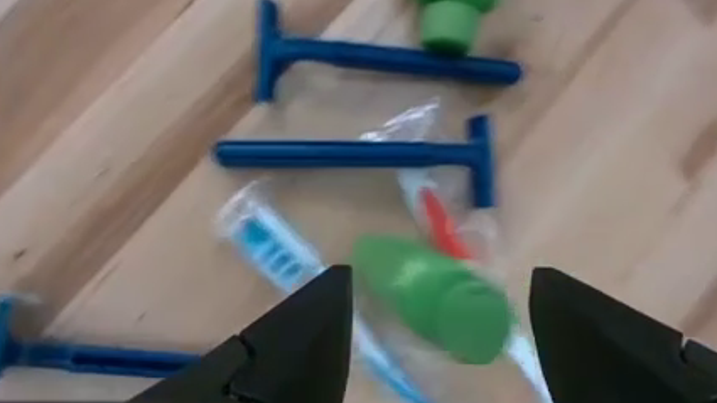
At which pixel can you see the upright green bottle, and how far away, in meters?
[434,297], 0.149 meters

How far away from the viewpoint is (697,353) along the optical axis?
66 millimetres

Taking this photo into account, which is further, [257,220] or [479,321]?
[257,220]

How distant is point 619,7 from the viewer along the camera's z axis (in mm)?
254

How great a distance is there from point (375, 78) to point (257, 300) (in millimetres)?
106

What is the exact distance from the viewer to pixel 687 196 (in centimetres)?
26.6

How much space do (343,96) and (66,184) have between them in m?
0.113

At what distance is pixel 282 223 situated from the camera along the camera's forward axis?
224 millimetres

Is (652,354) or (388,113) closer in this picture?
(652,354)

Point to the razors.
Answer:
[360,154]

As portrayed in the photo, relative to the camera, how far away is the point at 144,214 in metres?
0.220

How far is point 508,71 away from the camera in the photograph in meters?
0.234

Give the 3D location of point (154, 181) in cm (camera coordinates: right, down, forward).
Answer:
(-8.0, -0.8, 22.0)

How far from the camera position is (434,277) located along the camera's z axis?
0.510 ft

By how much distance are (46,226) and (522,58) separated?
210 mm

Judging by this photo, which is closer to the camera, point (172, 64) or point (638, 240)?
point (172, 64)

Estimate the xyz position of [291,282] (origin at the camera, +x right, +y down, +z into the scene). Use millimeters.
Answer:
(-27, 32, 221)

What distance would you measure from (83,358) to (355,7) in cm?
17.5

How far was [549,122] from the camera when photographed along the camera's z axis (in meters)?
0.250
